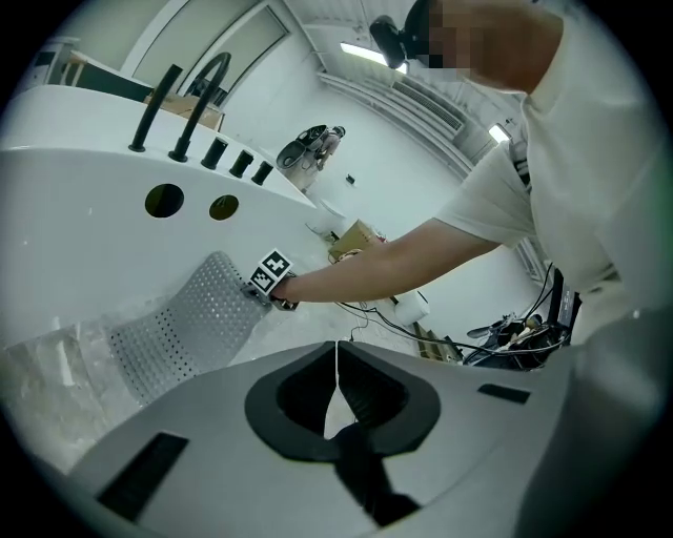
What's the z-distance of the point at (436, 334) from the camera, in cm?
267.6 centimeters.

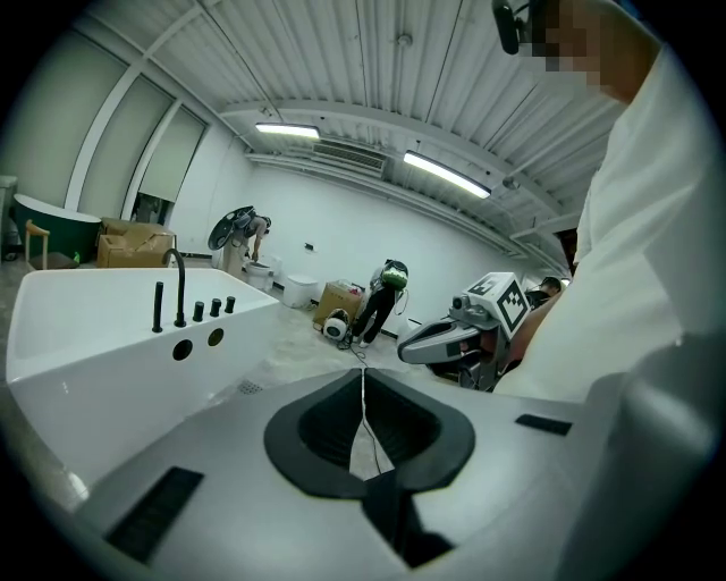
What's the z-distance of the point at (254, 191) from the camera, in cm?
323.2 centimeters.

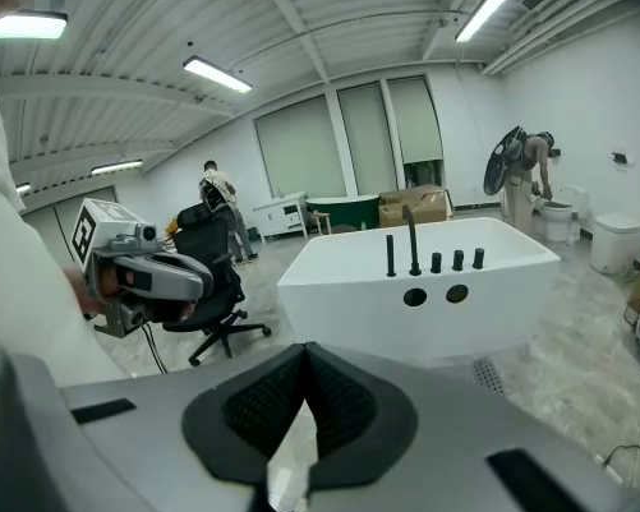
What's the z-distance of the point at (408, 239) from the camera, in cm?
117.6 centimeters.

